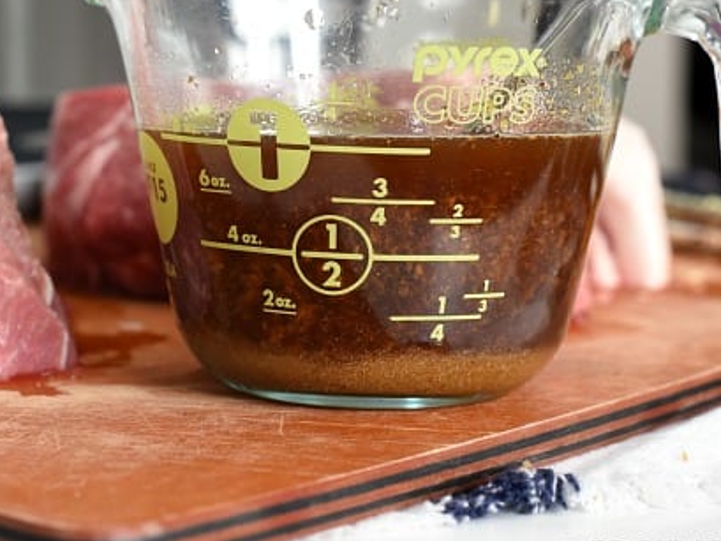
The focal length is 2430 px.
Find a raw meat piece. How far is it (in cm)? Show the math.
Pixel: (99, 198)
Edge pixels: (83, 90), (113, 289)
Span in the image = √((113 - 83)² + (289 - 90)²) = 201 px
Physical span ≈ 5.2 cm
Distance from the camera = focal length × physical span / span in the image = 2430 × 5.2 / 201 = 62.9 cm
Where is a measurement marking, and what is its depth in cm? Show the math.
Pixel: (335, 254)
Edge pixels: (201, 244), (473, 261)
Span in the image = √((473 - 201)² + (261 - 244)²) = 273 px
Physical span ≈ 5.3 cm
Distance from the camera = focal length × physical span / span in the image = 2430 × 5.3 / 273 = 47.2 cm
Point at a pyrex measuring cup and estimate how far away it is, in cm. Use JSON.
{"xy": [408, 157], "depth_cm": 46.3}
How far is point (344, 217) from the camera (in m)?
0.467
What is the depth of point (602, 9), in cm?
48.2
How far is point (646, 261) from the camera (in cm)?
64.1
